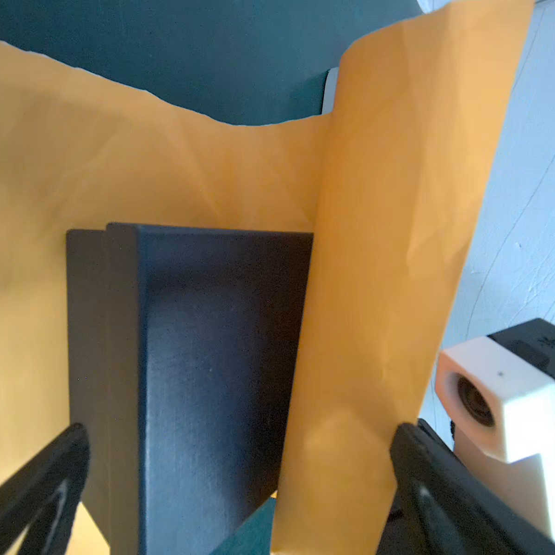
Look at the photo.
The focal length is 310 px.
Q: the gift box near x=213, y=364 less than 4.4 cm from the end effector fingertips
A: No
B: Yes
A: B: Yes
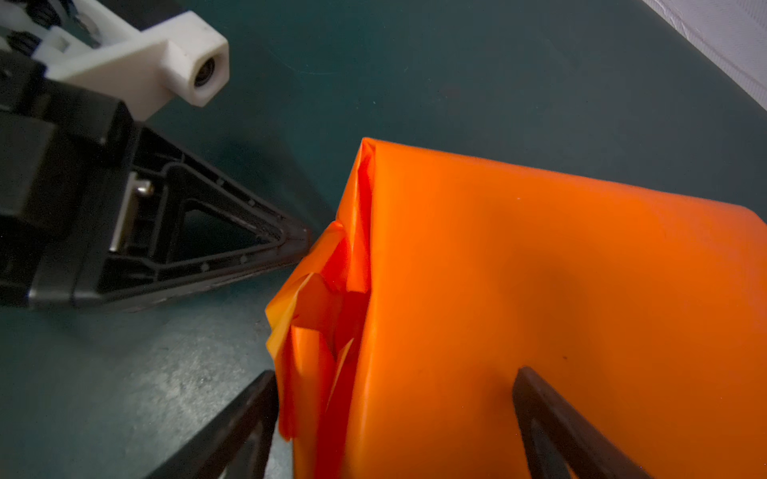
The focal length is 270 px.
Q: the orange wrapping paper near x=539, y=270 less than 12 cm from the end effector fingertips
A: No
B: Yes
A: B: Yes
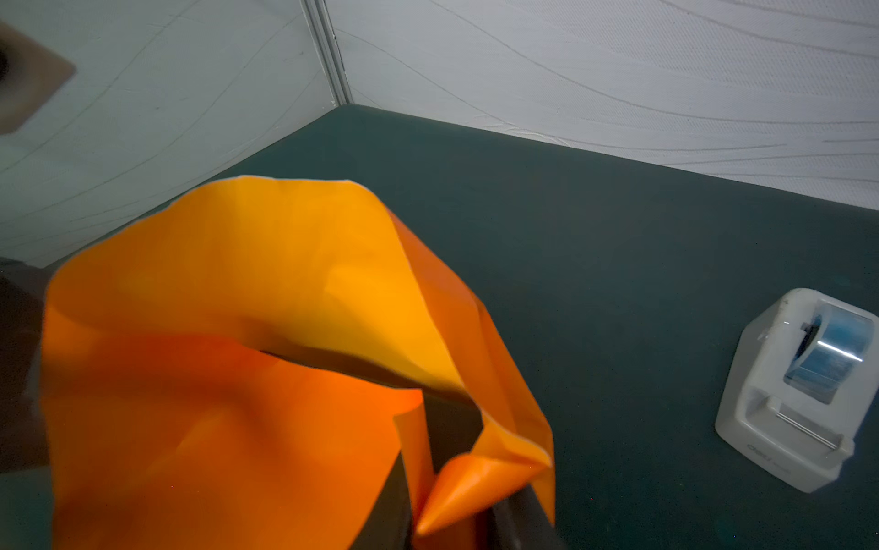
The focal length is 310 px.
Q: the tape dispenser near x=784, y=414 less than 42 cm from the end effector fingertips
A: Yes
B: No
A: A: Yes
